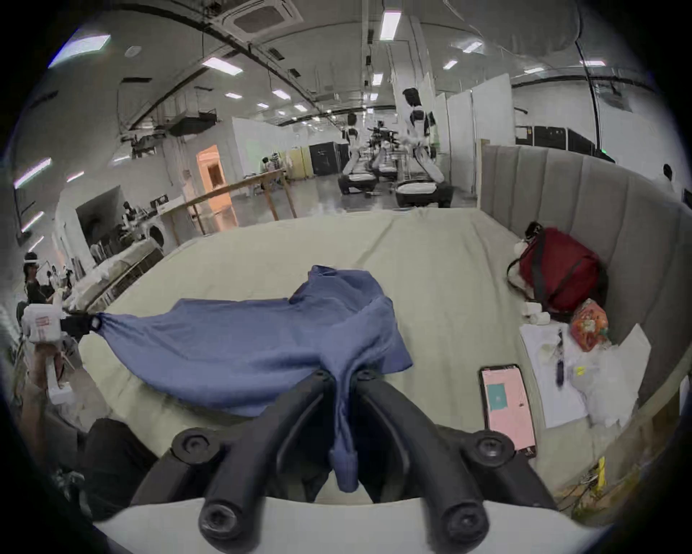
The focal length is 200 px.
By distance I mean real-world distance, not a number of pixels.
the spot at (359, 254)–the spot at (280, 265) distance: 25.9 cm
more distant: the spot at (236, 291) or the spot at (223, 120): the spot at (223, 120)
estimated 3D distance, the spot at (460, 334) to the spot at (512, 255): 39.6 cm
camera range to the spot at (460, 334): 32.7 cm
